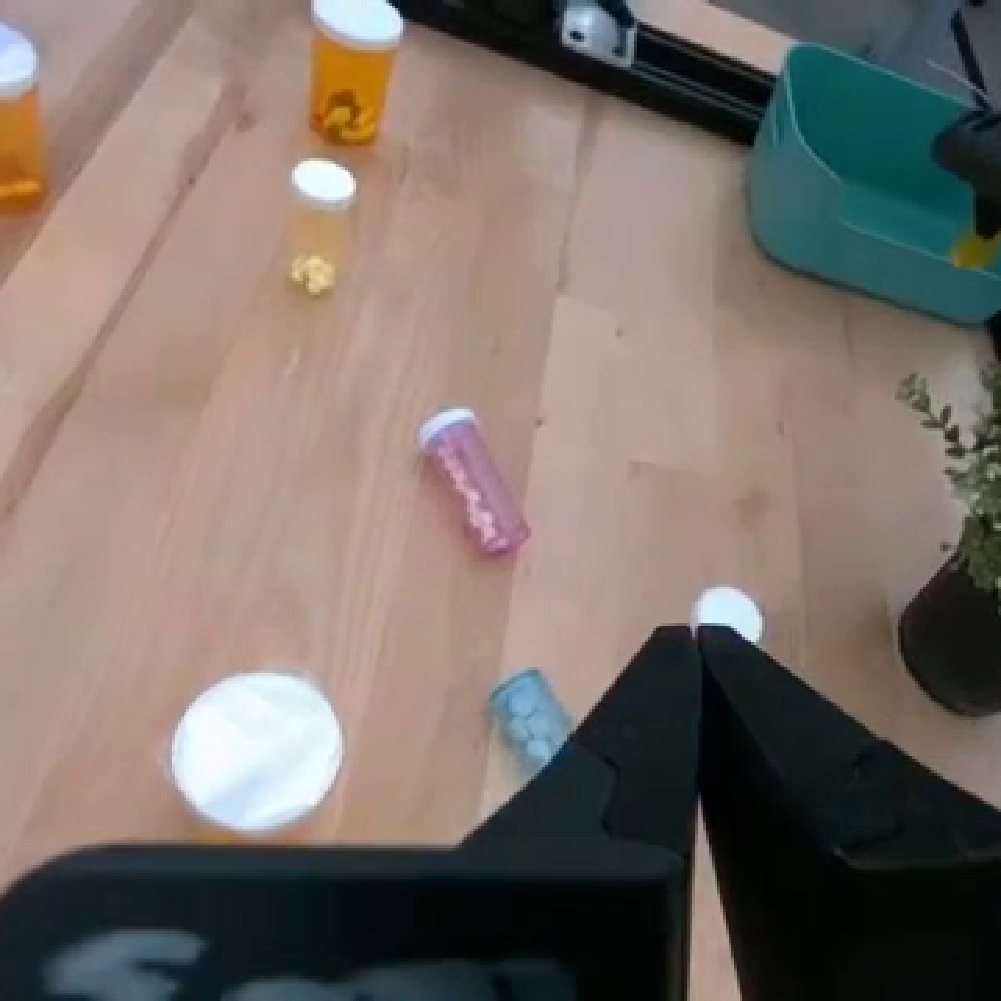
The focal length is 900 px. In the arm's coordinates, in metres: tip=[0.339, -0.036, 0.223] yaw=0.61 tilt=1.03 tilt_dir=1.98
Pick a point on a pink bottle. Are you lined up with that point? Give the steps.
Pink bottle: at (451, 443)
Spot straight below the gripper: (402, 976)
Error right in the image ≈ -0.009 m (as if seen from straight overhead; perspective puts the point's pixel right of the landing spot)
Error up in the image ≈ 0.202 m
Image right, in the arm's axes = (cos(yaw), sin(yaw)) = (cos(0.61), sin(0.61)) = (0.820, 0.573)
Image up, in the arm's axes = (-sin(yaw), cos(yaw)) = (-0.573, 0.820)
Move = error right × image right + error up × image up = -0.009 × (0.820, 0.573) + 0.202 × (-0.573, 0.820) = (-0.123, 0.160) m
Goal = tip + move = (0.339, -0.036) + (-0.123, 0.160) = (0.216, 0.124) m
Distance to move = √((-0.123)² + 0.160²) = 0.202 m
Lined up (within 0.02 m)? 0.202 ≥ 0.02, so no
